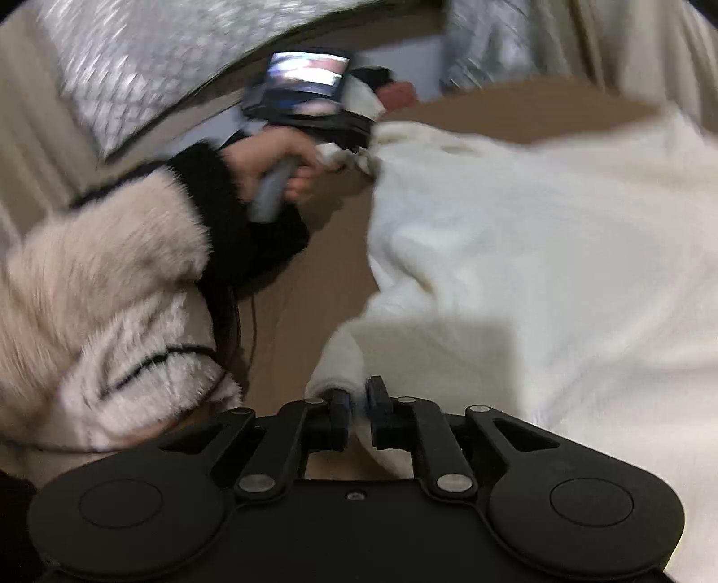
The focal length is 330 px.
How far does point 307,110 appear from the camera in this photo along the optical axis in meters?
0.265

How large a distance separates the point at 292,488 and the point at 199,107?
1169 mm

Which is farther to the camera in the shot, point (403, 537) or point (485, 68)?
point (485, 68)

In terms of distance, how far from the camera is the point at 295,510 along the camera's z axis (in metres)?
0.051

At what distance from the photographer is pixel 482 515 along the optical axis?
48 mm

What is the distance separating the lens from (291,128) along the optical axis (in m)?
0.276

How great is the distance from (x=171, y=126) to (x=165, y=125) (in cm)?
2.4

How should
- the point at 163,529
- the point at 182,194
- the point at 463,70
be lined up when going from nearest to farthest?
1. the point at 163,529
2. the point at 182,194
3. the point at 463,70

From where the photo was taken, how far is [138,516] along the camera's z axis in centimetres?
4.1

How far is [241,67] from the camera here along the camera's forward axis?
786mm

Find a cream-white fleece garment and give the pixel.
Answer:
[538, 268]

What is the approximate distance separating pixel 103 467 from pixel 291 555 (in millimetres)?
47

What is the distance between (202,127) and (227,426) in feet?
3.729

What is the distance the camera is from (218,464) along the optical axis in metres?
0.064

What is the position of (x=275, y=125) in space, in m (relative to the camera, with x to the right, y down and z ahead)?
(-0.075, -0.184, 0.278)

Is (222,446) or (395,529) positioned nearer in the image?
(395,529)

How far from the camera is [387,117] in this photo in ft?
2.059

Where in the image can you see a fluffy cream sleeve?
(103, 278)

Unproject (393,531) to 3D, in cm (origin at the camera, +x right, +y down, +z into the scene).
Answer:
(0.6, 3.5, 4.6)
